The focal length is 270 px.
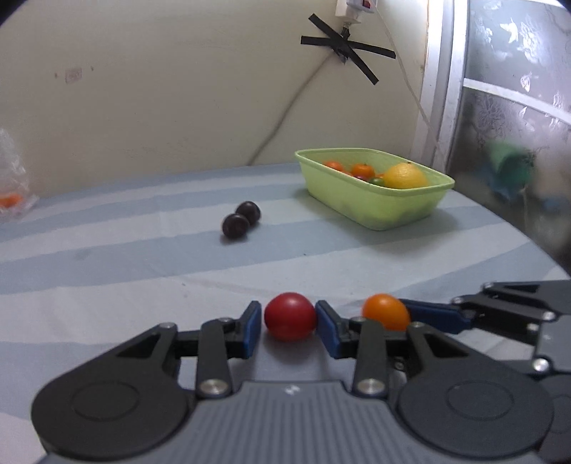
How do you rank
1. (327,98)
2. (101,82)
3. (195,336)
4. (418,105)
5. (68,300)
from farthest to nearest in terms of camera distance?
(418,105)
(327,98)
(101,82)
(68,300)
(195,336)

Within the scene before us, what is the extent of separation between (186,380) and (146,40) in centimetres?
48.1

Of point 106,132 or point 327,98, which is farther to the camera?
point 327,98

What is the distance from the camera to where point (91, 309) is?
0.508 ft

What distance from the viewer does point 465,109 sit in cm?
47.6

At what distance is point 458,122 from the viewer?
509 millimetres

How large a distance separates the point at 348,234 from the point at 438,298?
0.111m

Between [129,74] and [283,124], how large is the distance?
1.001ft

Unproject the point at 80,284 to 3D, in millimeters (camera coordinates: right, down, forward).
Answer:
(-182, 33, 173)

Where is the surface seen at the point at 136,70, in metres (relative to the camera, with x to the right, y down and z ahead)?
(-0.261, -0.291, 0.314)

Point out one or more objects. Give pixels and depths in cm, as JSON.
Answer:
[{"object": "red tomato", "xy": [290, 316], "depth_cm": 13.9}, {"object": "green basket", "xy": [374, 211], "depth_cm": 26.0}, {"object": "yellow lemon", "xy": [404, 177], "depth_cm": 28.6}]

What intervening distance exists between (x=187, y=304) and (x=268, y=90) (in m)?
0.410

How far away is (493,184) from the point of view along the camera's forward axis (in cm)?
47.4

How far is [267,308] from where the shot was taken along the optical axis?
147mm

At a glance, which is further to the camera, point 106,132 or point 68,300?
point 106,132

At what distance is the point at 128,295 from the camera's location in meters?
0.174

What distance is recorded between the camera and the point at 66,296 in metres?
0.160

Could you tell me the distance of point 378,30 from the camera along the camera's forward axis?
1.350 feet
